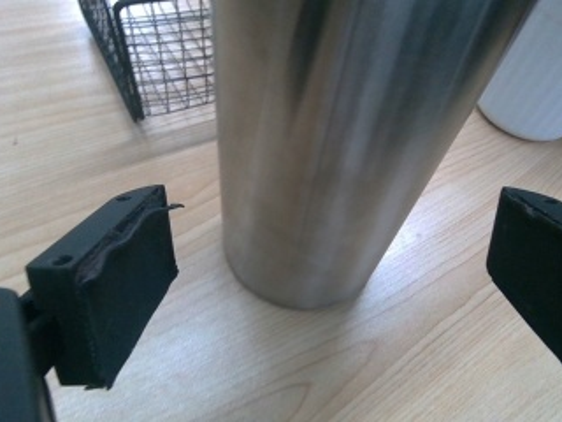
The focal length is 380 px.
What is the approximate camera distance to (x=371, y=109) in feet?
0.319

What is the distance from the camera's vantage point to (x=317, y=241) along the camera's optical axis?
14.6cm

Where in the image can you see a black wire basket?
(153,53)

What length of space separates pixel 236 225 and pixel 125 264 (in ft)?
0.292

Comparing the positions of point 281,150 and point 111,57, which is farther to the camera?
point 111,57

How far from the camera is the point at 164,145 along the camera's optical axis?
25.3cm

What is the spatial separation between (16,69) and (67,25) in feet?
0.213

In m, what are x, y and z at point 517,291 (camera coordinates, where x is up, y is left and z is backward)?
(-0.019, -0.056, -0.086)

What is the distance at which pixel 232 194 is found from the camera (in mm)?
152

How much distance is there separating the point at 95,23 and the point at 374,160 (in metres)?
0.263

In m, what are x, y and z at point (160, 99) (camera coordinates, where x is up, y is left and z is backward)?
(0.080, 0.085, -0.278)

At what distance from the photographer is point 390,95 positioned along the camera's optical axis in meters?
0.094

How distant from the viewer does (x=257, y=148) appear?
12.1cm

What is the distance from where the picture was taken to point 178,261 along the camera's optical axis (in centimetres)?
20.5

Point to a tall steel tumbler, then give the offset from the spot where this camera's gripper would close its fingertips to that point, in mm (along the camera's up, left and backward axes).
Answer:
(331, 139), offset (22, 4, 4)

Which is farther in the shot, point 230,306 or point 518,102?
point 518,102

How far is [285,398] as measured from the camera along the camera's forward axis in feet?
0.555

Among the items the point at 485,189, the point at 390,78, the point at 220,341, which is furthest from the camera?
the point at 485,189

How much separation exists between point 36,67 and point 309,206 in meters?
0.265
